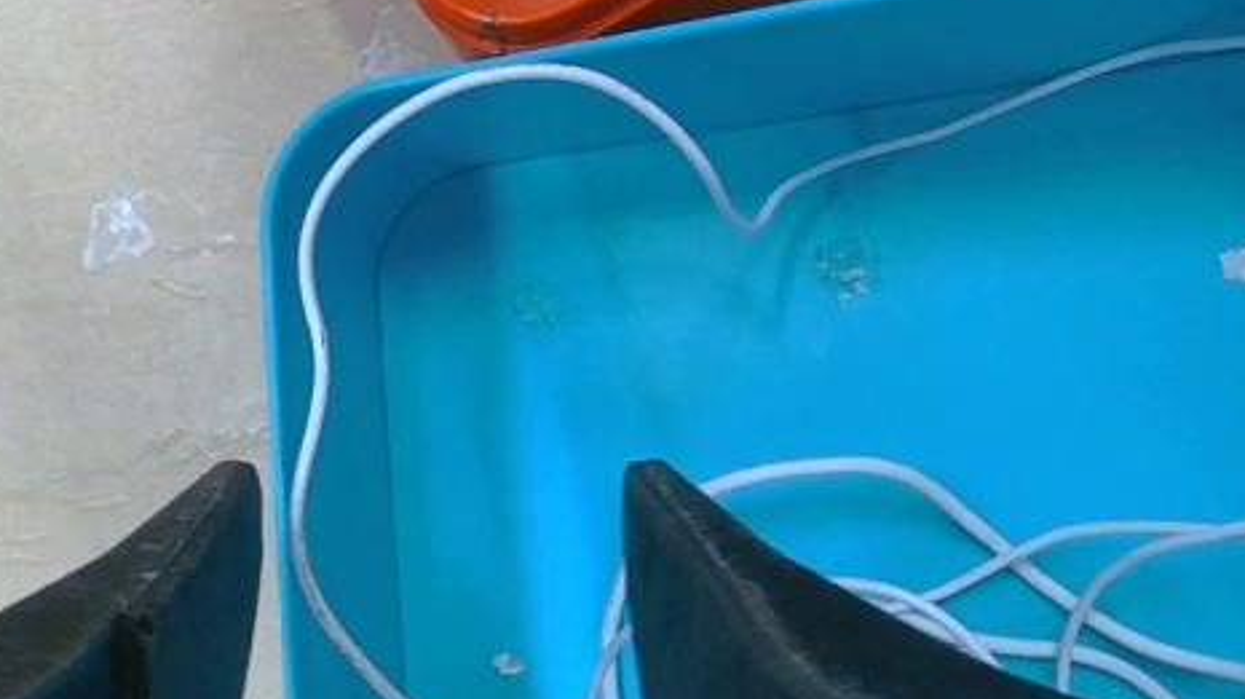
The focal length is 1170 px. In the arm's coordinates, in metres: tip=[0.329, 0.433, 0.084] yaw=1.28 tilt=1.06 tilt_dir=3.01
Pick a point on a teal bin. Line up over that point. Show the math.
Teal bin: pixel (986, 322)
Going straight down, the gripper lands at: (544, 495)
Offset right in the picture ≈ 0.078 m
Offset up in the picture ≈ 0.029 m
Picture right, in the arm's axes = (cos(yaw), sin(yaw)) = (cos(1.28), sin(1.28)) = (0.287, 0.958)
Picture up, in the arm's axes = (-sin(yaw), cos(yaw)) = (-0.958, 0.287)
Move = offset right × picture right + offset up × picture up = 0.078 × (0.287, 0.958) + 0.029 × (-0.958, 0.287) = (-0.005, 0.083) m
New position = tip + move = (0.329, 0.433) + (-0.005, 0.083) = (0.324, 0.516) m
Length of the move = √((-0.005)² + 0.083²) = 0.083 m
Lined up before the move (within 0.02 m)? 0.083 ≥ 0.02, so no
